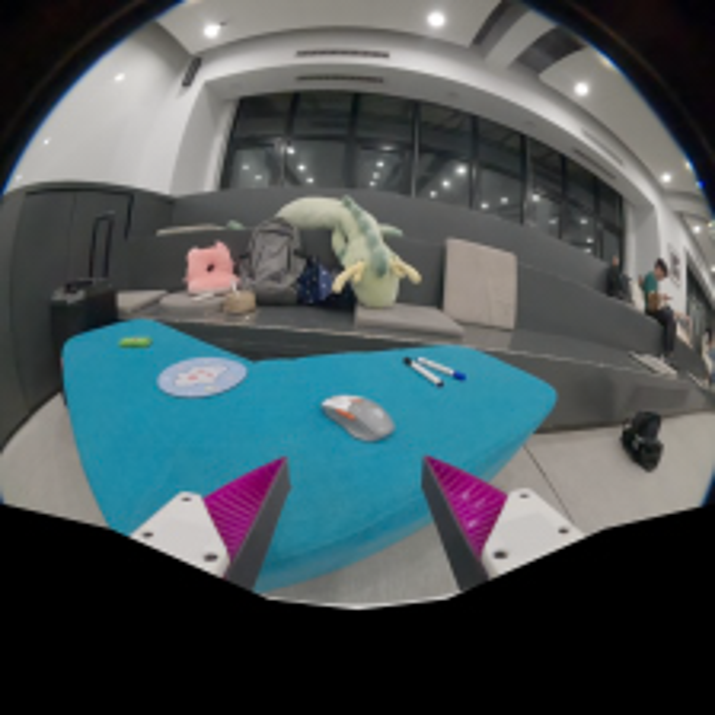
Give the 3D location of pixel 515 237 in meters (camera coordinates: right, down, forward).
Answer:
(1.333, -1.002, 1.932)

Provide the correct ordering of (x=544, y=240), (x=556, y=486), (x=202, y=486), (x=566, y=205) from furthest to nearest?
(x=566, y=205), (x=544, y=240), (x=556, y=486), (x=202, y=486)

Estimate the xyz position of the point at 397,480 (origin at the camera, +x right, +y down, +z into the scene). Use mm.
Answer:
(50, 157, 328)

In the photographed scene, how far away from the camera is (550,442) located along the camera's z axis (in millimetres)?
1100

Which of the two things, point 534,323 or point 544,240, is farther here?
point 544,240

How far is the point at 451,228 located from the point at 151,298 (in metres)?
2.098

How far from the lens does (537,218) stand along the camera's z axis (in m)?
2.668

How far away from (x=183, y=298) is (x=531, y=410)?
1.472 meters

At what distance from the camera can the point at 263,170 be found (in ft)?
8.137

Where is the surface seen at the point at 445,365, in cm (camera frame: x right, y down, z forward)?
(24.5, 2.5, 75.8)

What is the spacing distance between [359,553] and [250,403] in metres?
0.302

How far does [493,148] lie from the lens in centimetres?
239.0

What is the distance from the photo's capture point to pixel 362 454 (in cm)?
36.8

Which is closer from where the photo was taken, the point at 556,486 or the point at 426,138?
the point at 556,486

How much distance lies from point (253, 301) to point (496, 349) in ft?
3.430

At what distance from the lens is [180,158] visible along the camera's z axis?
63.77 inches

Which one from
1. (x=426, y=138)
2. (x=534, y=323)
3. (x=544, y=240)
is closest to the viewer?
(x=534, y=323)

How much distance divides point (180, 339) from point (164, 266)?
3.537 ft

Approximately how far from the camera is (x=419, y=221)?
190.8cm

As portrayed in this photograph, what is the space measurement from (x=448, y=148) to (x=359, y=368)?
3184mm

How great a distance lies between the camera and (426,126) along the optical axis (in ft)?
7.627

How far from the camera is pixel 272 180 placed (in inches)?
99.78
